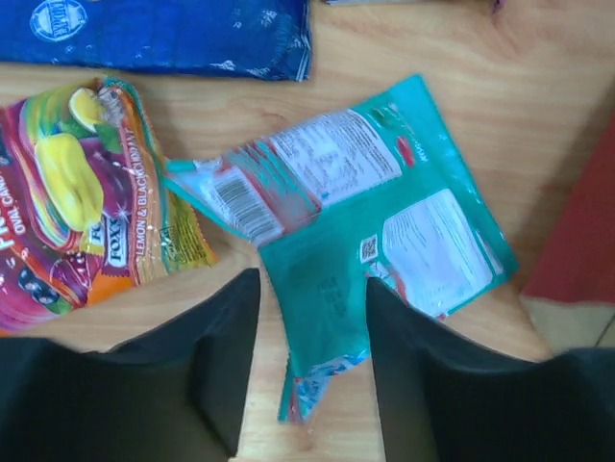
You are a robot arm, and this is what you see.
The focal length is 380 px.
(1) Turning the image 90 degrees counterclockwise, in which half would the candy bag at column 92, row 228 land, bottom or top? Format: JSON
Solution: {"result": "bottom"}
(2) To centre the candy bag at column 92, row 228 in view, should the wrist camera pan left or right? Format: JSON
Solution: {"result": "left"}
